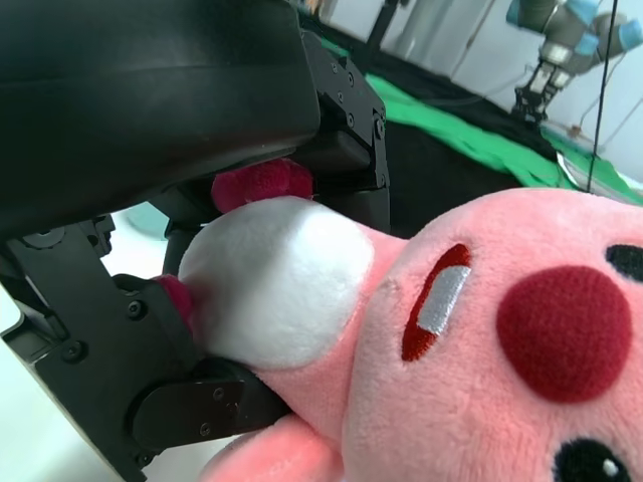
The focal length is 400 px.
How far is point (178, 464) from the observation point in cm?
21.0

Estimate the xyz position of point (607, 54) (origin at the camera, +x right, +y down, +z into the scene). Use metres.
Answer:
(0.734, -0.489, 1.032)

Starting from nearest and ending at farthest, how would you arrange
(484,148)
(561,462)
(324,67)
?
1. (561,462)
2. (324,67)
3. (484,148)

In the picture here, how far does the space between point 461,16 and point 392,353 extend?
1.903 m

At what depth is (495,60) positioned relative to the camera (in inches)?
67.07

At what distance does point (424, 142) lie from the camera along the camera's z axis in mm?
702

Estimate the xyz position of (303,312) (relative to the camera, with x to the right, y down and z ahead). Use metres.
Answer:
(-0.006, 0.017, 0.097)

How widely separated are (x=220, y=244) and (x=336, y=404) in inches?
2.06

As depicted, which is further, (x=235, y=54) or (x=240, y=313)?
(x=240, y=313)

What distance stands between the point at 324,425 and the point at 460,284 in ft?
0.158

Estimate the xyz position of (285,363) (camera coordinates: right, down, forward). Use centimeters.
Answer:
(-1.0, 3.0, 9.8)

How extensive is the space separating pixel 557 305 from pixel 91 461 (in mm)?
224

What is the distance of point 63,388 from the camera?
0.234 feet

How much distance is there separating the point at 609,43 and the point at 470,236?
1.227 meters

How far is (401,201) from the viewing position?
2.454 ft

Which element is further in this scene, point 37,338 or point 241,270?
point 241,270

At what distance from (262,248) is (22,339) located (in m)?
0.053

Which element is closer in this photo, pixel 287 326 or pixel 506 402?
pixel 506 402

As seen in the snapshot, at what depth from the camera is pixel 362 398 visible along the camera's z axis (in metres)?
0.087

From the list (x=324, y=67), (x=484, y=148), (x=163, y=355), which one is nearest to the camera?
(x=163, y=355)

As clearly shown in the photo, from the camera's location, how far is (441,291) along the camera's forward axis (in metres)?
0.085

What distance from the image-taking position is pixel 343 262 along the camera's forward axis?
10.0 centimetres

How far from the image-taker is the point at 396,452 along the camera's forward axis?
3.05 inches
